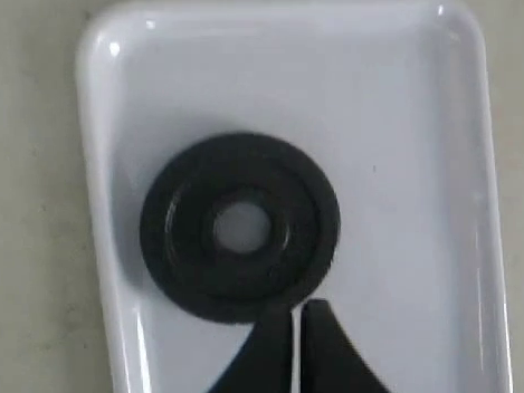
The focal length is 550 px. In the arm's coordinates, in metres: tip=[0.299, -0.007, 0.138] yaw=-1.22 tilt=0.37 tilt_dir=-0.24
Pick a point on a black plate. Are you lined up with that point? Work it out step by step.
Black plate: at (238, 227)
Spot straight below the gripper: (235, 242)
Error right in the picture ~ 0.001 m
Error up in the picture ~ 0.007 m
Picture right, in the arm's axes = (cos(yaw), sin(yaw)) = (cos(-1.22), sin(-1.22)) = (0.344, -0.939)
Picture up, in the arm's axes = (-sin(yaw), cos(yaw)) = (0.939, 0.344)
Move = error right * picture right + error up * picture up = 0.001 * (0.344, -0.939) + 0.007 * (0.939, 0.344) = (0.007, 0.001) m
New position = tip + move = (0.299, -0.007) + (0.007, 0.001) = (0.306, -0.006) m
Length of the move = sqrt(0.007**2 + 0.001**2) = 0.007 m
Lined up (within 0.02 m)? 0.007 < 0.02, so yes
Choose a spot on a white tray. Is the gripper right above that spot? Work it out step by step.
White tray: at (419, 170)
Spot straight below the gripper: (235, 242)
Error right in the picture ~ 0.093 m
Error up in the picture ~ 0.035 m
Picture right, in the arm's axes = (cos(yaw), sin(yaw)) = (cos(-1.22), sin(-1.22)) = (0.344, -0.939)
Picture up, in the arm's axes = (-sin(yaw), cos(yaw)) = (0.939, 0.344)
Move = error right * picture right + error up * picture up = 0.093 * (0.344, -0.939) + 0.035 * (0.939, 0.344) = (0.065, -0.075) m
New position = tip + move = (0.299, -0.007) + (0.065, -0.075) = (0.364, -0.082) m
Length of the move = sqrt(0.065**2 + (-0.075)**2) = 0.099 m
Lined up (within 0.02 m)? 0.099 >= 0.02, so no
